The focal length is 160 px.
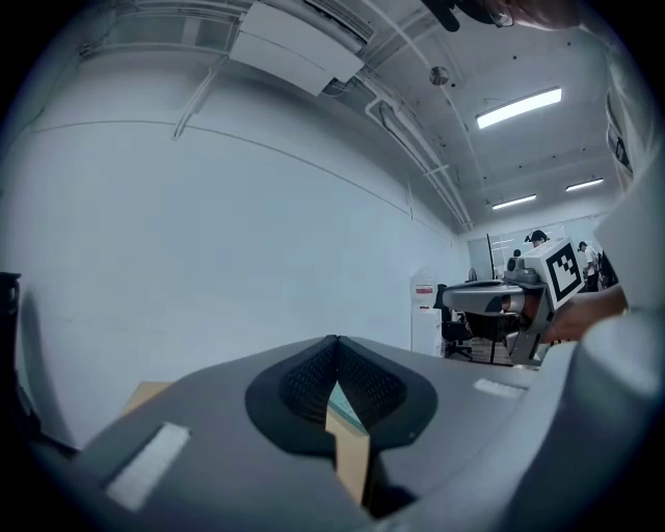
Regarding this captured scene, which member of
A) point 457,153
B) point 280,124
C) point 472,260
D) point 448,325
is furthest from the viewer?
point 472,260

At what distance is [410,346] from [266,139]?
243.0 cm

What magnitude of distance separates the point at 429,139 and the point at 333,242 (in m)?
2.576

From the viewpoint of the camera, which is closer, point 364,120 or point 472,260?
point 364,120

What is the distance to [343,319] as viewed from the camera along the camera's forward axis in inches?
42.22

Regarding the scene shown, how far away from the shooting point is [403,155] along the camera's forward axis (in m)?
2.289

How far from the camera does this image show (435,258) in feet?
8.192

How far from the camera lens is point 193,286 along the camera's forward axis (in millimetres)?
572

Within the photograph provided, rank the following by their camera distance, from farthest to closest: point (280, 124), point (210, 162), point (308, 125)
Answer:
point (308, 125) > point (280, 124) > point (210, 162)

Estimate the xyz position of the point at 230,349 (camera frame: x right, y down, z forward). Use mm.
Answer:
(-503, 421, 621)

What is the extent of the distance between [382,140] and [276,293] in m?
2.559

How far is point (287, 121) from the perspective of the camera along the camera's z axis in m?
1.000

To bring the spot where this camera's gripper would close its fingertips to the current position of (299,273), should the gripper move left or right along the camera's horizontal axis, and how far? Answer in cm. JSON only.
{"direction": "left", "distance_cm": 21.3}

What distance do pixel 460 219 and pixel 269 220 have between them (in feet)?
14.457

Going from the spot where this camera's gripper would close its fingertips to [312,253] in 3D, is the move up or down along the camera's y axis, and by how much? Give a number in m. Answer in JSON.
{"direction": "up", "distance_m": 0.116}

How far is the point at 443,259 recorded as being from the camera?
279.5cm

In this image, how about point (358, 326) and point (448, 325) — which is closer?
point (358, 326)

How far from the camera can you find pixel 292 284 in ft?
2.903

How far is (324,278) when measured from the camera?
1026 millimetres

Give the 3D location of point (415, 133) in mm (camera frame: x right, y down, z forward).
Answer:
(883, -1415, 1314)

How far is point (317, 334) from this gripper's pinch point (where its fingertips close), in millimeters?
913

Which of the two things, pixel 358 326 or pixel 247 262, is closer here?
pixel 247 262

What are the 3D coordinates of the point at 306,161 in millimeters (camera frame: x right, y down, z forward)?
(-214, -770, 1063)

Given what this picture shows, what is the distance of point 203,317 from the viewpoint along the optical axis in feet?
1.889

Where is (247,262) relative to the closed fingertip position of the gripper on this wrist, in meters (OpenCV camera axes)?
(-0.451, -0.055, 0.637)

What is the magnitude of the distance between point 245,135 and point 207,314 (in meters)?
1.097

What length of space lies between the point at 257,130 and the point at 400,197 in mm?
1820
